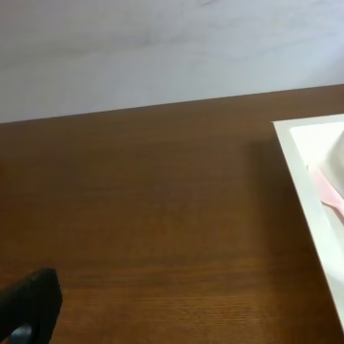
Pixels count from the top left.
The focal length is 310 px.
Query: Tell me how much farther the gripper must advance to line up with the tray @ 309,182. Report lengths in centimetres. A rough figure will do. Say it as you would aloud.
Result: twenty centimetres
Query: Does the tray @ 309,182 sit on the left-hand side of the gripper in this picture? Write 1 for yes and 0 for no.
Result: 0
